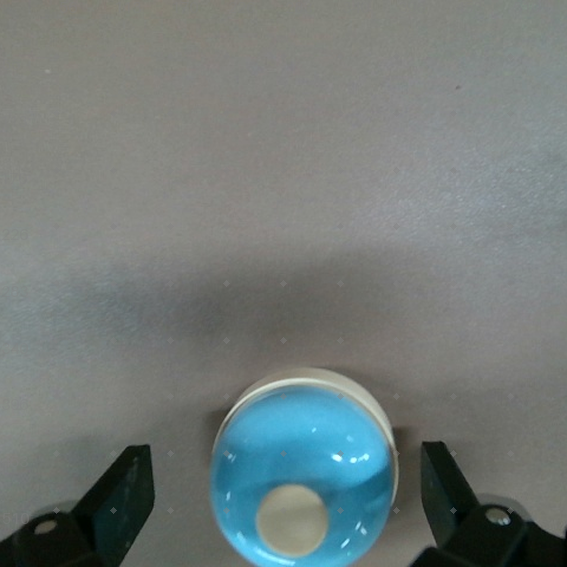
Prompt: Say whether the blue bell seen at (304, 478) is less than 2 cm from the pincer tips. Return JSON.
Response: {"answer": false}

